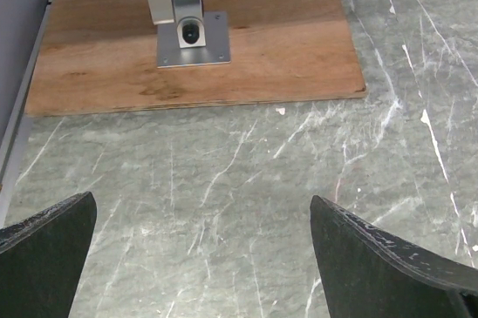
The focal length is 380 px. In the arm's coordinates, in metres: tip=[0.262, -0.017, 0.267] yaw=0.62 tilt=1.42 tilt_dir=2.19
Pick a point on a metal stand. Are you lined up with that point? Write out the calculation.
Metal stand: pixel (193, 30)
Going straight down, the gripper lands at: (219, 309)
Offset right in the picture ≈ -0.033 m
Offset up in the picture ≈ 0.326 m
Picture right, in the arm's axes = (cos(yaw), sin(yaw)) = (cos(0.62), sin(0.62)) = (0.814, 0.581)
Picture up, in the arm's axes = (-sin(yaw), cos(yaw)) = (-0.581, 0.814)
Move = offset right × picture right + offset up × picture up = -0.033 × (0.814, 0.581) + 0.326 × (-0.581, 0.814) = (-0.216, 0.246) m
New position = tip + move = (0.262, -0.017) + (-0.216, 0.246) = (0.046, 0.229) m
Distance to move = √((-0.216)² + 0.246²) = 0.327 m
Lined up (within 0.02 m)? 0.327 ≥ 0.02, so no
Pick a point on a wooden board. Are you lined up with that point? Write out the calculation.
Wooden board: pixel (98, 76)
Going straight down, the gripper lands at: (219, 309)
Offset right in the picture ≈ -0.164 m
Offset up in the picture ≈ 0.292 m
Picture right, in the arm's axes = (cos(yaw), sin(yaw)) = (cos(0.62), sin(0.62)) = (0.814, 0.581)
Picture up, in the arm's axes = (-sin(yaw), cos(yaw)) = (-0.581, 0.814)
Move = offset right × picture right + offset up × picture up = -0.164 × (0.814, 0.581) + 0.292 × (-0.581, 0.814) = (-0.303, 0.142) m
New position = tip + move = (0.262, -0.017) + (-0.303, 0.142) = (-0.041, 0.125) m
Distance to move = √((-0.303)² + 0.142²) = 0.335 m
Lined up (within 0.02 m)? 0.335 ≥ 0.02, so no
